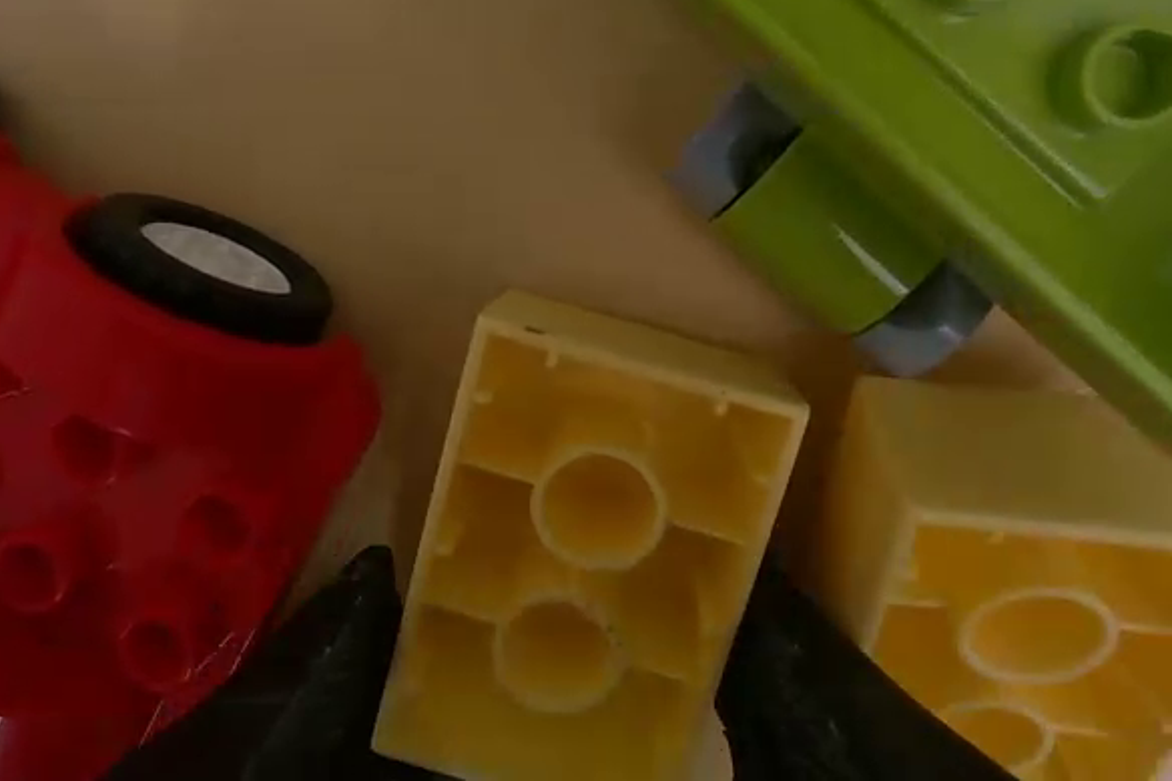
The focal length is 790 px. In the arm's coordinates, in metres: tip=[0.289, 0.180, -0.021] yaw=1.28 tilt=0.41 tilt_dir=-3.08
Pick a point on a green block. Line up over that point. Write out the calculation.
Green block: at (934, 39)
Where the gripper would land: (551, 591)
Gap right in the image ≈ 0.036 m
Gap up in the image ≈ 0.060 m
Image right, in the arm's axes = (cos(yaw), sin(yaw)) = (cos(1.28), sin(1.28)) = (0.287, 0.958)
Image up, in the arm's axes = (-sin(yaw), cos(yaw)) = (-0.958, 0.287)
Move = gap right × image right + gap up × image up = 0.036 × (0.287, 0.958) + 0.060 × (-0.958, 0.287) = (-0.047, 0.052) m
Target = tip + move = (0.289, 0.180) + (-0.047, 0.052) = (0.242, 0.232) m
Distance to move = √((-0.047)² + 0.052²) = 0.070 m
Already lined up (within 0.02 m)? 0.070 ≥ 0.02, so no
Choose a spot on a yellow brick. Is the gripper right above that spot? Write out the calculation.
Yellow brick: at (603, 504)
Where the gripper would land: (551, 591)
Gap right in the image ≈ 0.008 m
Gap up in the image ≈ 0.016 m
Image right, in the arm's axes = (cos(yaw), sin(yaw)) = (cos(1.28), sin(1.28)) = (0.287, 0.958)
Image up, in the arm's axes = (-sin(yaw), cos(yaw)) = (-0.958, 0.287)
Move = gap right × image right + gap up × image up = 0.008 × (0.287, 0.958) + 0.016 × (-0.958, 0.287) = (-0.013, 0.012) m
Target = tip + move = (0.289, 0.180) + (-0.013, 0.012) = (0.276, 0.192) m
Distance to move = √((-0.013)² + 0.012²) = 0.018 m
Lined up (within 0.02 m)? 0.018 < 0.02, so yes
